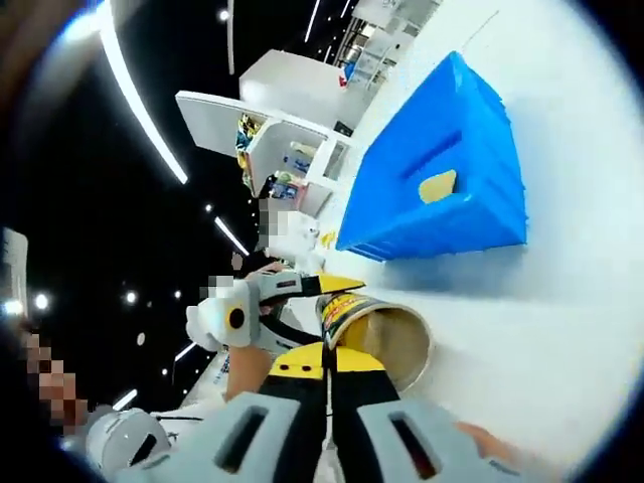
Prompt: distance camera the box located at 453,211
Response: about 9.1 cm

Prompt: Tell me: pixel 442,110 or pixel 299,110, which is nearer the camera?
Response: pixel 442,110

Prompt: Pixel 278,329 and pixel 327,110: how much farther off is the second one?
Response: about 222.6 cm

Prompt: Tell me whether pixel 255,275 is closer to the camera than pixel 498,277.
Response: no

